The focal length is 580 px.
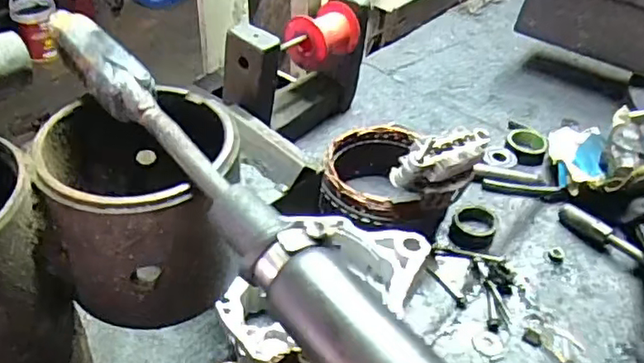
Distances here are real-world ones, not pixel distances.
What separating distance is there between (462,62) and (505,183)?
0.866ft

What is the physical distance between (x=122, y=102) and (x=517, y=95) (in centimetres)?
59.9

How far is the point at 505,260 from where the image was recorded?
20.82 inches

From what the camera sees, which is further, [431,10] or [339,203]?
[431,10]

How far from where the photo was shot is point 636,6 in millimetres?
642

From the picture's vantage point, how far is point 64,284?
0.249 metres

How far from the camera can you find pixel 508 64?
0.809 m

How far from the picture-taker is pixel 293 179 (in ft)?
1.501

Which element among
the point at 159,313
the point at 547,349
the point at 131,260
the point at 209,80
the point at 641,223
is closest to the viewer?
the point at 131,260

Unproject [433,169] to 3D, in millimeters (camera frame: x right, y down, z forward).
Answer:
(83, -9, 449)

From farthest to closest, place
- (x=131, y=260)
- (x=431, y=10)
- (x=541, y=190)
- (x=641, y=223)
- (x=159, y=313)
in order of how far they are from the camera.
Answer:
(x=431, y=10) → (x=541, y=190) → (x=641, y=223) → (x=159, y=313) → (x=131, y=260)

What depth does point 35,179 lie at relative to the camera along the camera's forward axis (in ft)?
0.735

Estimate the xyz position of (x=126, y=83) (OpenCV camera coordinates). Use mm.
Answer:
(-84, -42, 244)

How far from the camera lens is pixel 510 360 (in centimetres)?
44.9

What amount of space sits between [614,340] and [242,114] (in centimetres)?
35.7

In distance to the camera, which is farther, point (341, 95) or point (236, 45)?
point (341, 95)

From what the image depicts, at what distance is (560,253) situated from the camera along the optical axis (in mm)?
537

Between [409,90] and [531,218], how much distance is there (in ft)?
0.771

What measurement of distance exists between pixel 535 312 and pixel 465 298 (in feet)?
0.183

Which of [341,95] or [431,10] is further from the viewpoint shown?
[431,10]

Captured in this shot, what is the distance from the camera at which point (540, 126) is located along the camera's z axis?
70.8 cm

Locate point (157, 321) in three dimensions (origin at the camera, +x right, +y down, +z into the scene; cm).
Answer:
(-7.6, 6.4, 26.3)

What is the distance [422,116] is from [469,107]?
0.070 m
